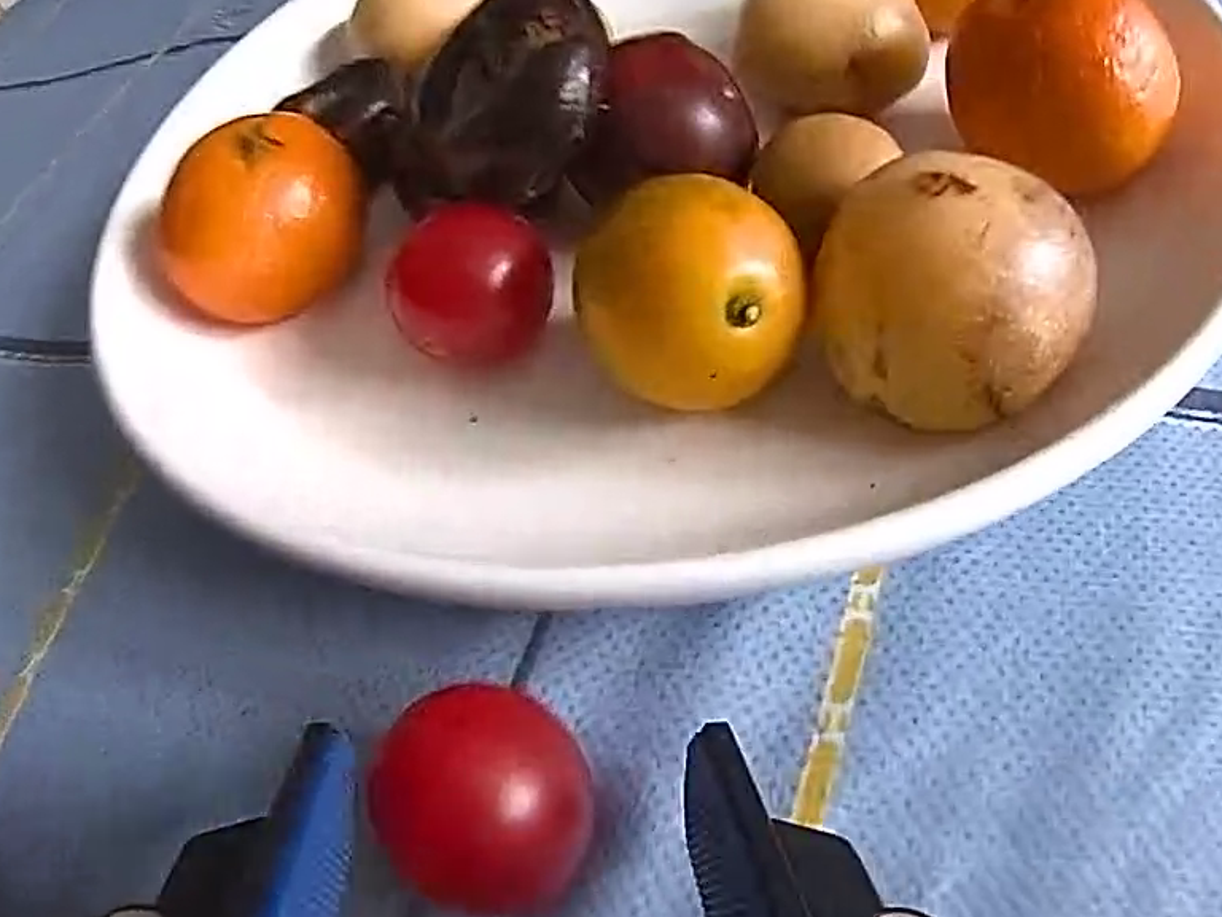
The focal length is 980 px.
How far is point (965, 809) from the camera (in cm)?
12.3
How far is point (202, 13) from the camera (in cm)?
38.9
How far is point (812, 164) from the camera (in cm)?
15.8
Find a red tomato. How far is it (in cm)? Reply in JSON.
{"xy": [478, 785], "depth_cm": 12.0}
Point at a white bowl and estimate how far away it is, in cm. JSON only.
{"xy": [521, 484], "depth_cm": 16.5}
